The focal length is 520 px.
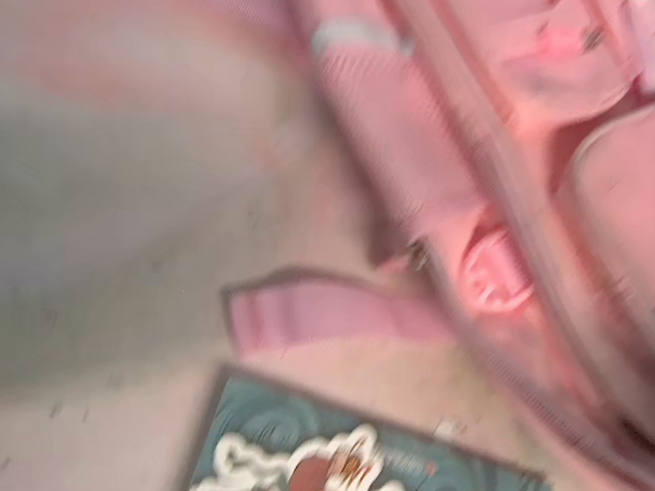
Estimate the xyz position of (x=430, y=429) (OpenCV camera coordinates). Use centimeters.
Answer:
(5.1, 8.5, 24.9)

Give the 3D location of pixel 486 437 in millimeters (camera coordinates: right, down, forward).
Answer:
(82, 93, 256)

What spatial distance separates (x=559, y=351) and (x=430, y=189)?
0.091 meters

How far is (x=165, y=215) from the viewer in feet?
0.812

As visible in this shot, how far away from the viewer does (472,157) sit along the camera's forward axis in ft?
0.757

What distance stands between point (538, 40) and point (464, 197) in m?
0.105

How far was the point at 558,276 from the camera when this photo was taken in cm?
22.0

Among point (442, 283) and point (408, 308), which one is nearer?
point (442, 283)

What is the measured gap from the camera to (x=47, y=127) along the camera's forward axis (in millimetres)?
246

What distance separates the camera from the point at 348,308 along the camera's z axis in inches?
10.07

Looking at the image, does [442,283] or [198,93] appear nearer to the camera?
[442,283]

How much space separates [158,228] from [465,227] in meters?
0.134

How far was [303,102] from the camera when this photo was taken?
0.923ft

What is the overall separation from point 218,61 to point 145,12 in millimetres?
38

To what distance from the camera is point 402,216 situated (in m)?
0.225

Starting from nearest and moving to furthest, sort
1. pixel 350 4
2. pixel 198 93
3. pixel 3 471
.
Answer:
pixel 3 471, pixel 350 4, pixel 198 93

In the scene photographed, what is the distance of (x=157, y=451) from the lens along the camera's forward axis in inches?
8.69

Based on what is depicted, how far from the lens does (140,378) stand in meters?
0.227

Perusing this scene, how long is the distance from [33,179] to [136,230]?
0.138 feet

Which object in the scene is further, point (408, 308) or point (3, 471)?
point (408, 308)

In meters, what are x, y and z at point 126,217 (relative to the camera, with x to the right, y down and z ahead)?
(-0.083, -0.011, 0.243)

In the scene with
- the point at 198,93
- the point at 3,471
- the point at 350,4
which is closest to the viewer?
the point at 3,471

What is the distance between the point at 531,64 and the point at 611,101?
5.8 centimetres
